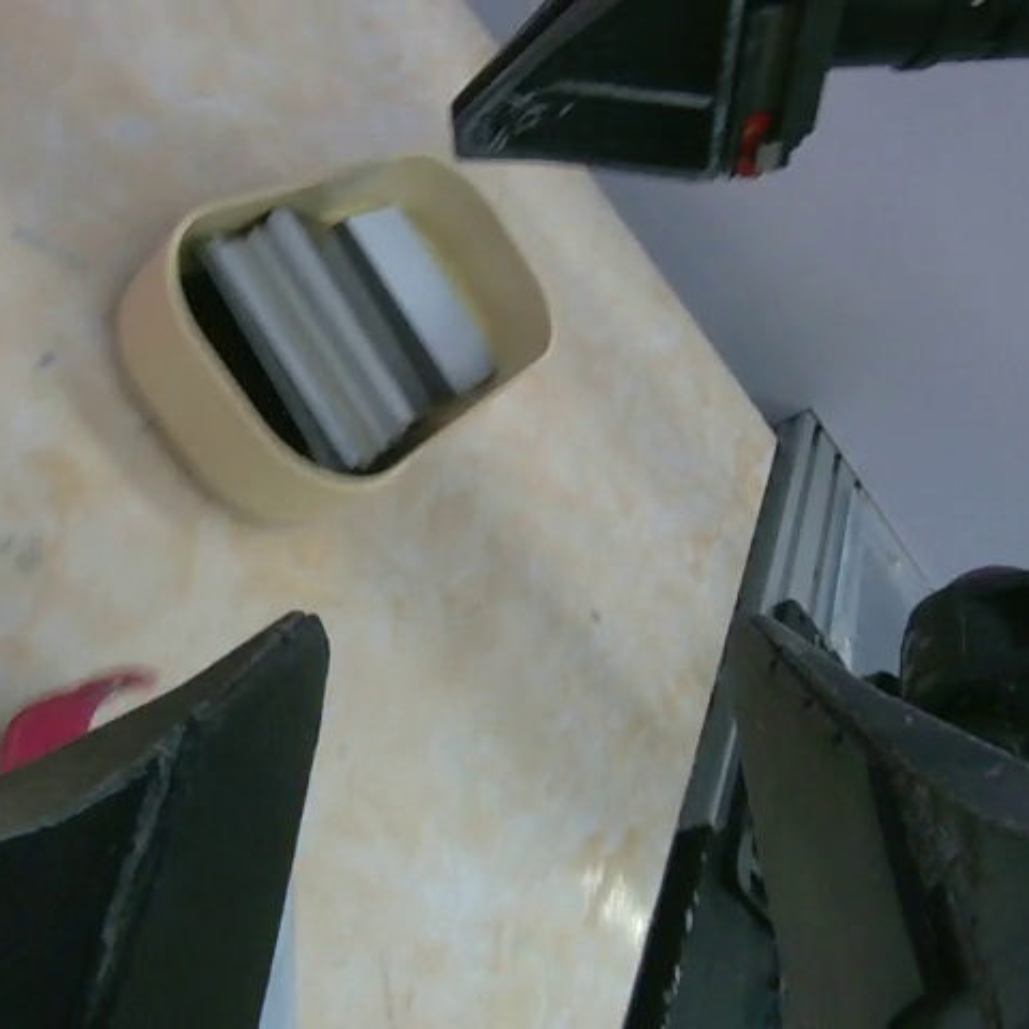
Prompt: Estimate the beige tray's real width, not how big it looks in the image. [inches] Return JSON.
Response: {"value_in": 4.1}

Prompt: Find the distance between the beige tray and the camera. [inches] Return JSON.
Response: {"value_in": 11.0}

